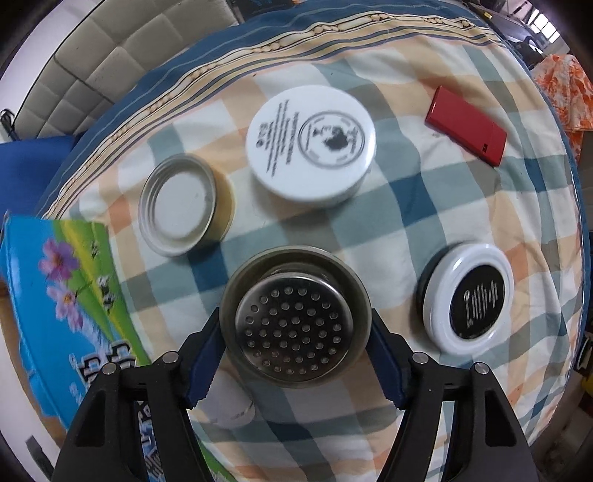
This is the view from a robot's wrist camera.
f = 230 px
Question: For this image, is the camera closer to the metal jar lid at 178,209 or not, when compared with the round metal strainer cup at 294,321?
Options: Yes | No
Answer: No

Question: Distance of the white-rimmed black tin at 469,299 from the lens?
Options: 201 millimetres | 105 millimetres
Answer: 105 millimetres

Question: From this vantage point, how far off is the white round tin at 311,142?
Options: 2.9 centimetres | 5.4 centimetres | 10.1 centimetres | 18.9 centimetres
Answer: 10.1 centimetres

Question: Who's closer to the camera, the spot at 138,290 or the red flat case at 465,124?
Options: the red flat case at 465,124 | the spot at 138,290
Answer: the red flat case at 465,124

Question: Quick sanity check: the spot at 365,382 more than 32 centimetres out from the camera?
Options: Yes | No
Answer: No

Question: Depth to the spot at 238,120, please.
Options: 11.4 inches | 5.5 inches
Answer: 5.5 inches

